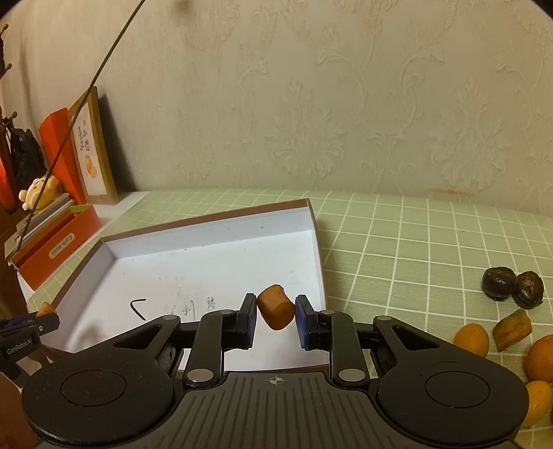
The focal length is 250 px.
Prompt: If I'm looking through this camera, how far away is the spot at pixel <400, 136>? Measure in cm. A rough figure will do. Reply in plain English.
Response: The depth of the spot at pixel <400, 136> is 32 centimetres.

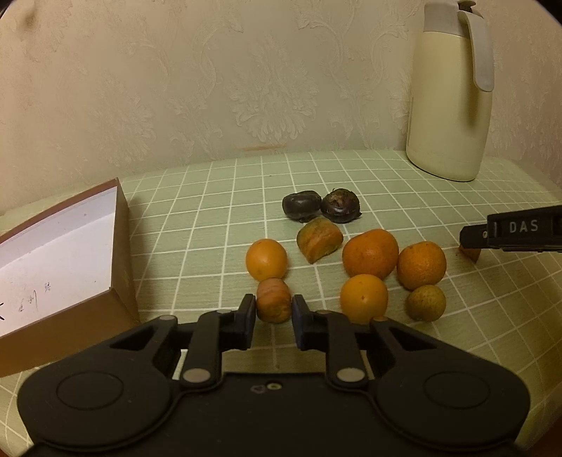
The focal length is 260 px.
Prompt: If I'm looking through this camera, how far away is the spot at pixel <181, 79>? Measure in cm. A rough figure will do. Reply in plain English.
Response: The depth of the spot at pixel <181, 79> is 33 centimetres.

